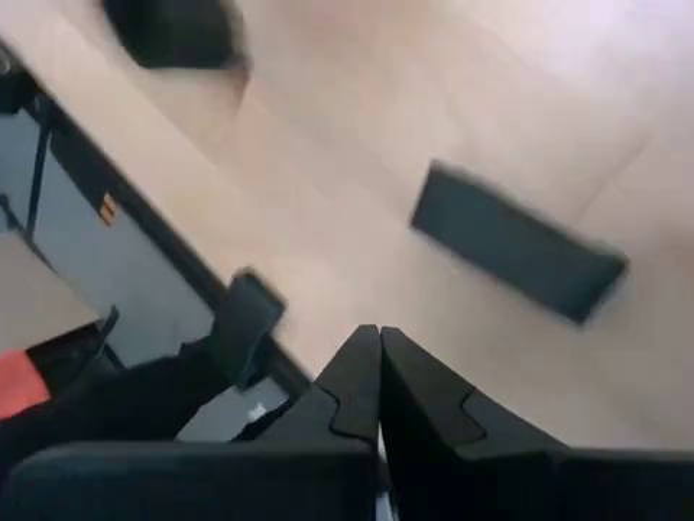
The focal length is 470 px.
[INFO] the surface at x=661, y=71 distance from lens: 11.0cm.
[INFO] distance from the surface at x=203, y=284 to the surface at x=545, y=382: 15.3cm.
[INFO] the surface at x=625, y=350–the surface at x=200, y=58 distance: 17.3cm.
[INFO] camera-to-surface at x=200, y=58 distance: 17.8cm.
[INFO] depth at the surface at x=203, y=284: 22.1cm.
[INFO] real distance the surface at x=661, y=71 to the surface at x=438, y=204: 6.0cm.
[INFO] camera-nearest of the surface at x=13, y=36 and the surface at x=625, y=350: The surface at x=625, y=350.
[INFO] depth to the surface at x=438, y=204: 13.5cm.
